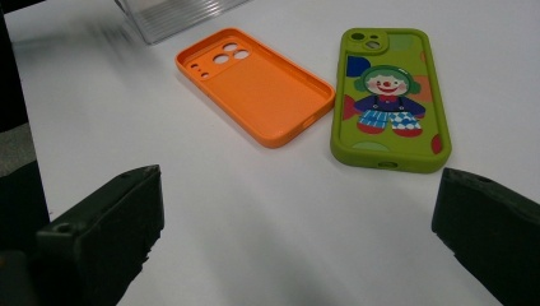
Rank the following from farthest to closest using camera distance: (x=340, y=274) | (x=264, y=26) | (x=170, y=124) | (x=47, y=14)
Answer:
1. (x=47, y=14)
2. (x=264, y=26)
3. (x=170, y=124)
4. (x=340, y=274)

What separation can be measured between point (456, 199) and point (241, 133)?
162mm

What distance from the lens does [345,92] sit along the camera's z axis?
0.216 meters

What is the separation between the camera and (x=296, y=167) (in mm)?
192

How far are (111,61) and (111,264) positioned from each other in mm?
313

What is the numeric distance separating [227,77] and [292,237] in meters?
0.164

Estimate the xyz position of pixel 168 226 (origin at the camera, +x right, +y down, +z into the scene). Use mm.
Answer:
(-66, 48, 180)

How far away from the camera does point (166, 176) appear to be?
0.204 meters

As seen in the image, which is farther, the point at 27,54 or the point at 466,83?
the point at 27,54

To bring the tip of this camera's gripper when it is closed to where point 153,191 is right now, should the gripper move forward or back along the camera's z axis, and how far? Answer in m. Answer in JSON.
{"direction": "back", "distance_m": 0.034}

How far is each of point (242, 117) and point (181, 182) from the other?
67 mm

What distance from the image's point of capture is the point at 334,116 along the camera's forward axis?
20.1 cm

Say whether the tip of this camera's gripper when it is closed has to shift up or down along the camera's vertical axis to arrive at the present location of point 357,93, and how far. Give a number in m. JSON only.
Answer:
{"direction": "up", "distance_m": 0.052}

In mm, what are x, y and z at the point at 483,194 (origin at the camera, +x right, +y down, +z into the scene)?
(56, 11, 72)

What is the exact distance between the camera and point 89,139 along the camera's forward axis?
0.782 ft

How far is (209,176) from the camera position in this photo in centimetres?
19.8

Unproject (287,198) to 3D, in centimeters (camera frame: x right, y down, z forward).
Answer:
(1.1, 2.9, 18.0)

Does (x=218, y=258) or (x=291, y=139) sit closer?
(x=218, y=258)

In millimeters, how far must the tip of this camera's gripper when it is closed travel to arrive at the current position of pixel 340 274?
75

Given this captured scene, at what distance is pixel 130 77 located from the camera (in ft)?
0.940

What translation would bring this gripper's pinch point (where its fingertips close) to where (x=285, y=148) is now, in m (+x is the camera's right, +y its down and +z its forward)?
(0.003, -0.010, 0.091)

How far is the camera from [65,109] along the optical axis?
0.883ft

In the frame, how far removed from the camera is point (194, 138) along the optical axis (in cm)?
22.3

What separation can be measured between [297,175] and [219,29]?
0.719 feet

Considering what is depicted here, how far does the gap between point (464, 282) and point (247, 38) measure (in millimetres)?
261

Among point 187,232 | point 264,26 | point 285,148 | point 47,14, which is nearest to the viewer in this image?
point 187,232

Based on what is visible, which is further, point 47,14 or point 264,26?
point 47,14
